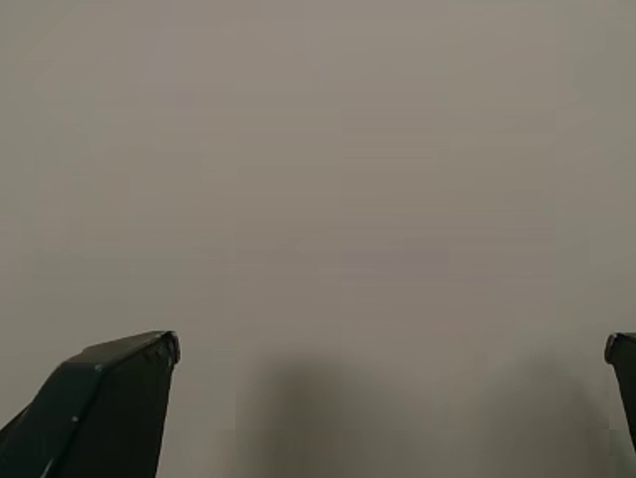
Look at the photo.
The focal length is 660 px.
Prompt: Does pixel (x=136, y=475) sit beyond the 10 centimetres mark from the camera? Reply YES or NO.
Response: NO

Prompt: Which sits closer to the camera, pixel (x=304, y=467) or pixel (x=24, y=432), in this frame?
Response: Pixel (x=24, y=432)

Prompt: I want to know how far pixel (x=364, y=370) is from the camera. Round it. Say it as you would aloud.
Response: Twelve centimetres

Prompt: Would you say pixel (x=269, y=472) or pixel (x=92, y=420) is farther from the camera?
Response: Pixel (x=269, y=472)

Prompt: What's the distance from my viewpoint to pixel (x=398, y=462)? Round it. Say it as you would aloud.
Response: Eleven centimetres

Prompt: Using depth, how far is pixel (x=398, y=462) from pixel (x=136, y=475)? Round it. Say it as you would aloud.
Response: Four centimetres

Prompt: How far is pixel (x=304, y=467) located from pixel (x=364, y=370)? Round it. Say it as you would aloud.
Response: Two centimetres

